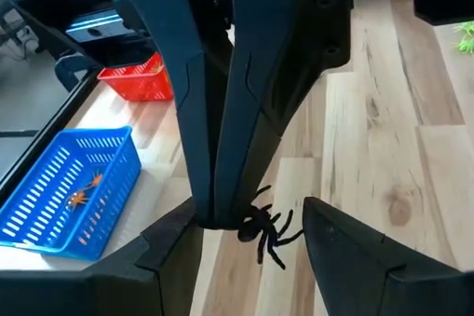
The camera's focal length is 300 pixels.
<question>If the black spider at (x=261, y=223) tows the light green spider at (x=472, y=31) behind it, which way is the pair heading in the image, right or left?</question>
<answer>left</answer>
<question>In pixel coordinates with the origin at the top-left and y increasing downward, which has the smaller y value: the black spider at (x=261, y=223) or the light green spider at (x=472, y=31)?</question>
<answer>the light green spider</answer>
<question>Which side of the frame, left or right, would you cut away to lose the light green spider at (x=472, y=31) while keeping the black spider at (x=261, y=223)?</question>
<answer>right</answer>
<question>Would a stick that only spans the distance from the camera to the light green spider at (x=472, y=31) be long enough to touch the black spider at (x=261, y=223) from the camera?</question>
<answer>yes</answer>
